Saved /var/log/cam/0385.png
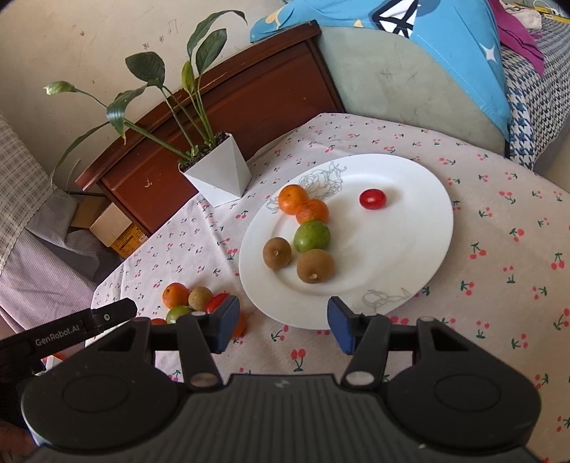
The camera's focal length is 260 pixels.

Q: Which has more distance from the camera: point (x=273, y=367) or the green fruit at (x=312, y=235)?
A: The green fruit at (x=312, y=235)
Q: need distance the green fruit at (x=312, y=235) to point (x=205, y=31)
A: About 29.1 cm
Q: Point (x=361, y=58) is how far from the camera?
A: About 33.5 cm
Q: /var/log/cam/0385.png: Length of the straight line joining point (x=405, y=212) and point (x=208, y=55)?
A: About 34.1 cm
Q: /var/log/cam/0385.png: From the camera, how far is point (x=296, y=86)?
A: About 42.1 cm
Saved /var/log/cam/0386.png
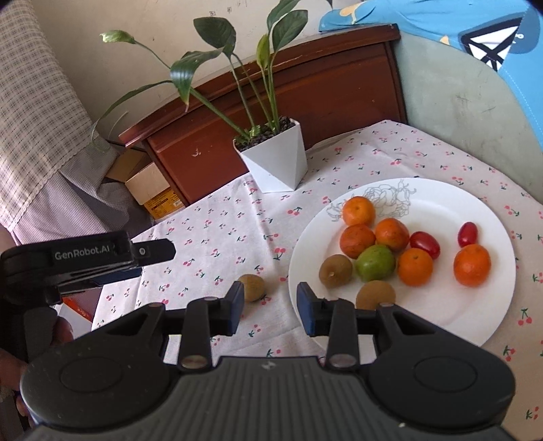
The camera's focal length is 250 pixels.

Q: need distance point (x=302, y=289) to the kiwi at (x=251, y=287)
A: About 11.4 cm
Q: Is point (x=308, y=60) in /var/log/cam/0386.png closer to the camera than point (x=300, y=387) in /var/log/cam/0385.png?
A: Nope
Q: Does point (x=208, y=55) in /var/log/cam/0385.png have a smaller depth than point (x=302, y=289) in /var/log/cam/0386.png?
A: Nope
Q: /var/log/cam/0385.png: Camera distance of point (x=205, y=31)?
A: About 24.9 cm
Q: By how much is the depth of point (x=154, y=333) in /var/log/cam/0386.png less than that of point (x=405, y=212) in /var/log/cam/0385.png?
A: 14.6 cm
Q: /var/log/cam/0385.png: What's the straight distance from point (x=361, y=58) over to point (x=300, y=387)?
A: About 44.3 cm
